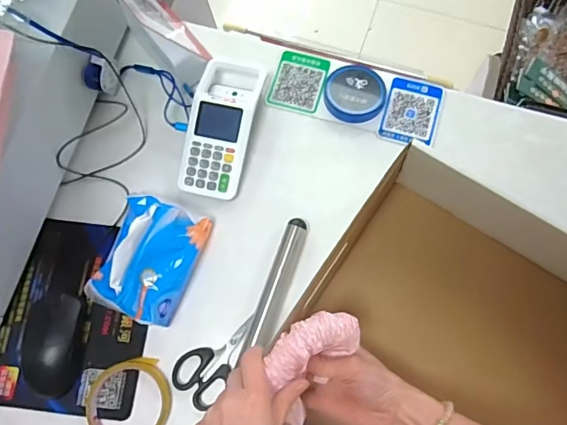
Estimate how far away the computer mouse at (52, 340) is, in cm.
52.1
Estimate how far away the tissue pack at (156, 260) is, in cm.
51.5
